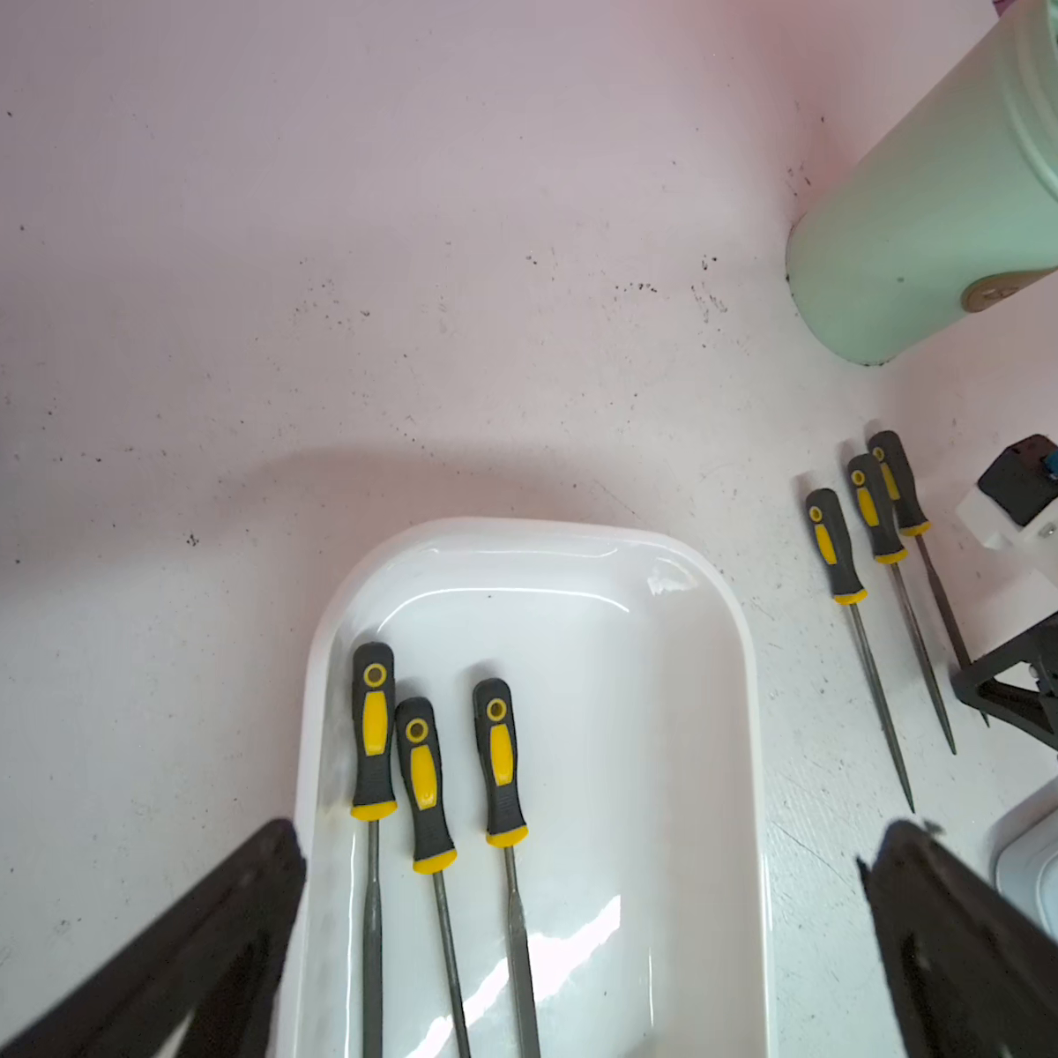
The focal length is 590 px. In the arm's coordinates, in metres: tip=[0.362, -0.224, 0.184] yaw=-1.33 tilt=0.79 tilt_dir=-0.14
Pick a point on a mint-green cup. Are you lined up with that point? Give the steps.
Mint-green cup: pixel (996, 185)
Going straight down, the gripper lands at: (444, 752)
Offset right in the picture ≈ 0.212 m
Offset up in the picture ≈ 0.225 m
Picture right, in the arm's axes = (cos(yaw), sin(yaw)) = (cos(-1.33), sin(-1.33)) = (0.238, -0.971)
Picture up, in the arm's axes = (-sin(yaw), cos(yaw)) = (0.971, 0.238)
Move = offset right × picture right + offset up × picture up = 0.212 × (0.238, -0.971) + 0.225 × (0.971, 0.238) = (0.269, -0.152) m
Target = tip + move = (0.362, -0.224) + (0.269, -0.152) = (0.631, -0.376) m
Length of the move = √(0.269² + (-0.152)²) = 0.309 m
Lined up (within 0.02 m)? 0.309 ≥ 0.02, so no
